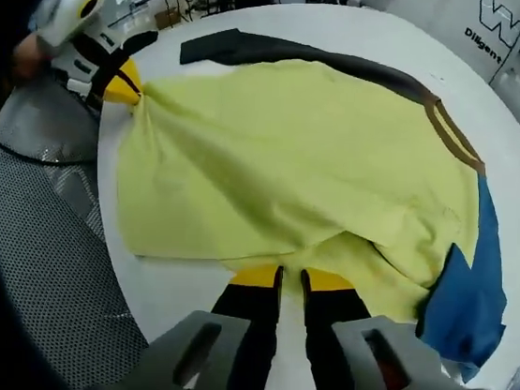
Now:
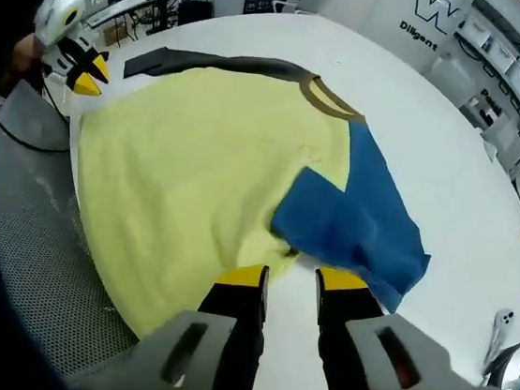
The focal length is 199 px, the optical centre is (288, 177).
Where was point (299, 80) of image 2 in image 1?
[420, 101]
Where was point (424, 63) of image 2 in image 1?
[490, 76]
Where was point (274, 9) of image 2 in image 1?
[337, 3]
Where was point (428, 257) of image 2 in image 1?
[503, 327]
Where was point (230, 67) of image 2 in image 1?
[338, 67]
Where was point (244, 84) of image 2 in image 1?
[362, 98]
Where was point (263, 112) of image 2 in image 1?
[397, 151]
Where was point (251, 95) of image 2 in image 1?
[376, 117]
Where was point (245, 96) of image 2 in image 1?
[368, 117]
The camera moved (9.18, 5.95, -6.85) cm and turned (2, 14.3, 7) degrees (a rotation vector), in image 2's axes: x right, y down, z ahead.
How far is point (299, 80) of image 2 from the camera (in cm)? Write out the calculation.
Match in image 1: (420, 101)
Lens distortion: too large to triangulate
Depth ≈ 32.8 cm
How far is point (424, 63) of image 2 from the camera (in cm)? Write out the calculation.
Match in image 1: (490, 76)
Lens distortion: too large to triangulate
Depth ≈ 170.5 cm
